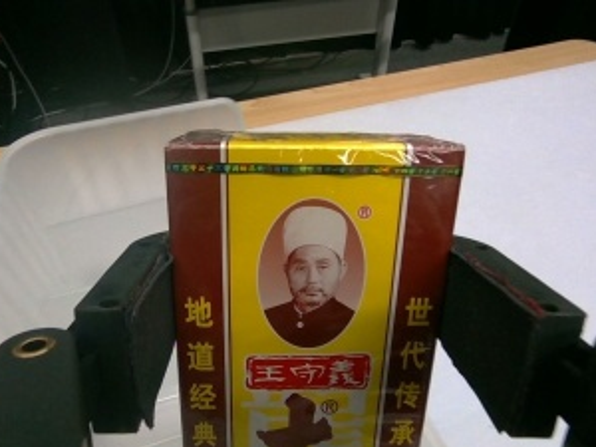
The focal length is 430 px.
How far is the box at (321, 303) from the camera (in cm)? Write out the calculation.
Physical size ≈ 5.3 cm
Edges: (175, 303), (440, 303)
Apparent size = 440 - 175 = 265 px
Depth = focal length · physical size / apparent size = 430 · 5.3 / 265 = 8.6 cm
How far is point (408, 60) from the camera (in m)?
1.893
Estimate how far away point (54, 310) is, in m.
0.186
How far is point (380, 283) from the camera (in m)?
0.085
